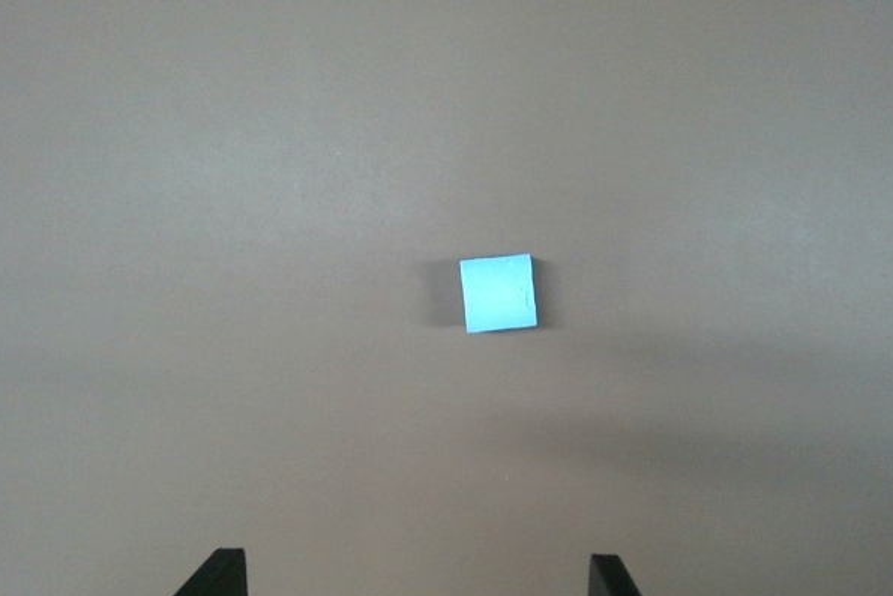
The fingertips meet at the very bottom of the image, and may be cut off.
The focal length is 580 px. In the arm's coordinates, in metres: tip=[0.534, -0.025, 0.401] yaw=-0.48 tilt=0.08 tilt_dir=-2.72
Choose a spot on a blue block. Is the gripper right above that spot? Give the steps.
Blue block: pixel (499, 284)
Where the gripper would land: (464, 369)
Offset right in the picture ≈ 0.032 m
Offset up in the picture ≈ 0.081 m
Picture right, in the arm's axes = (cos(yaw), sin(yaw)) = (cos(-0.48), sin(-0.48)) = (0.887, -0.462)
Picture up, in the arm's axes = (-sin(yaw), cos(yaw)) = (0.462, 0.887)
Move = offset right × picture right + offset up × picture up = 0.032 × (0.887, -0.462) + 0.081 × (0.462, 0.887) = (0.066, 0.057) m
Goal = tip + move = (0.534, -0.025) + (0.066, 0.057) = (0.600, 0.032) m
Distance to move = √(0.066² + 0.057²) = 0.087 m
Lined up (within 0.02 m)? 0.087 ≥ 0.02, so no
